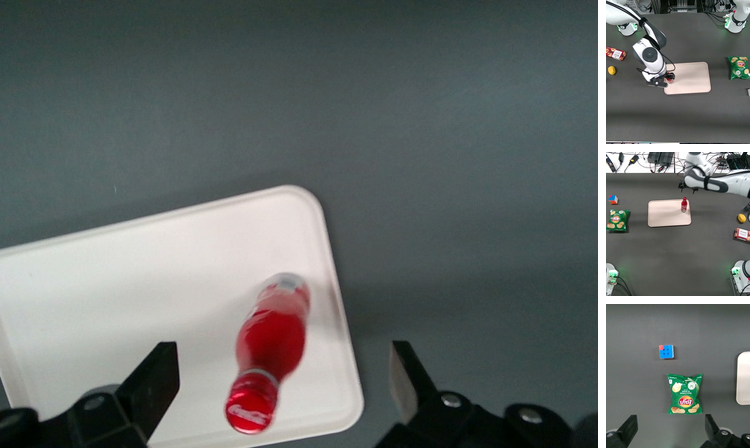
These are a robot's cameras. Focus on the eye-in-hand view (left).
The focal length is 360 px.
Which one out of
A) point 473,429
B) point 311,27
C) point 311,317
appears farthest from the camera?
point 311,317

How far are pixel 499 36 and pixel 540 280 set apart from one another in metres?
0.202

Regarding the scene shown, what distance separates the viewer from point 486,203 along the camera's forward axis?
29.4cm

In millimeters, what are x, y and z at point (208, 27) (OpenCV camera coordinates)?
(-73, -152, 276)

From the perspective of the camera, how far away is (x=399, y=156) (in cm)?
28.8

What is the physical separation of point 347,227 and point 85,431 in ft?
0.767

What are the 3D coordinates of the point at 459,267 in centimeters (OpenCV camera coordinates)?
(13.2, 3.6, 30.3)

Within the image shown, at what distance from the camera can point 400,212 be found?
295 millimetres

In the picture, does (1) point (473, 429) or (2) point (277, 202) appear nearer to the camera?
(1) point (473, 429)

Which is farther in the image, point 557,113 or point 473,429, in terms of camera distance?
point 557,113

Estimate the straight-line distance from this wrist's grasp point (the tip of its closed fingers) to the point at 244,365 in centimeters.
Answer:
4.2

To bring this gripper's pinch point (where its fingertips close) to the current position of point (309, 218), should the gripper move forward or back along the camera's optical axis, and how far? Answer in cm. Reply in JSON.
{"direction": "forward", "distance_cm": 14.0}

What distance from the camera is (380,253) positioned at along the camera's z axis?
30.1 cm

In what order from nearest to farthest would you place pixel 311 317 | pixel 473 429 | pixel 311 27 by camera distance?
pixel 473 429, pixel 311 27, pixel 311 317

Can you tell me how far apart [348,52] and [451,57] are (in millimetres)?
81

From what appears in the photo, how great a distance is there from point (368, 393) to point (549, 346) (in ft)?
0.539

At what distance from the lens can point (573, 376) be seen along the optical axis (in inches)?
12.45

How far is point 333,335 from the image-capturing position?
1.024ft

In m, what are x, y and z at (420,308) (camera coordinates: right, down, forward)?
(0.101, 0.072, 0.309)

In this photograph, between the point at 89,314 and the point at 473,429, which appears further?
the point at 89,314

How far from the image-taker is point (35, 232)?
0.300m

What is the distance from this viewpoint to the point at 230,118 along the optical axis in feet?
0.931

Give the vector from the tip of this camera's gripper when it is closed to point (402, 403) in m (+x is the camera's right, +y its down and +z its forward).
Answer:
(0.041, 0.004, -0.041)

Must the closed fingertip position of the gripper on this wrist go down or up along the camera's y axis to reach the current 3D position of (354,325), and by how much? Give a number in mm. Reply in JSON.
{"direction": "down", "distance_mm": 34}

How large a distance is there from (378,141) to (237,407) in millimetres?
214

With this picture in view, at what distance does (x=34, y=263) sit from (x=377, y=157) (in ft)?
0.989

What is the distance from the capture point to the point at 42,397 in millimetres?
324
